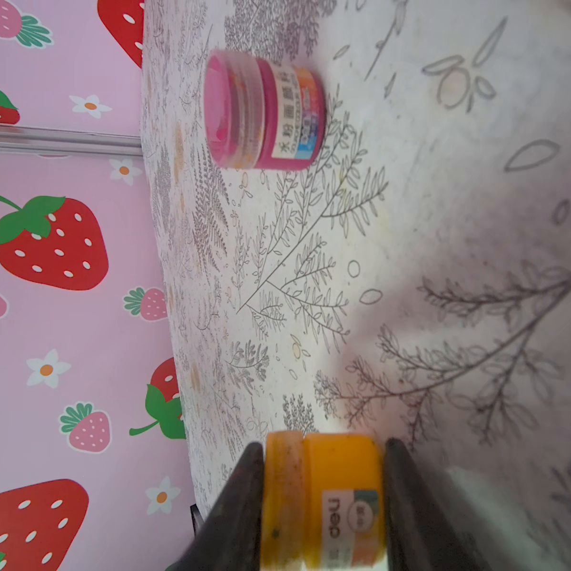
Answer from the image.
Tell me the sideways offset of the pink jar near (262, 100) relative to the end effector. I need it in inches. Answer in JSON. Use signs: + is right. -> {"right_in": -0.8}
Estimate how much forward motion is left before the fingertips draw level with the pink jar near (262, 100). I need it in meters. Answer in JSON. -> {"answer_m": 0.048}
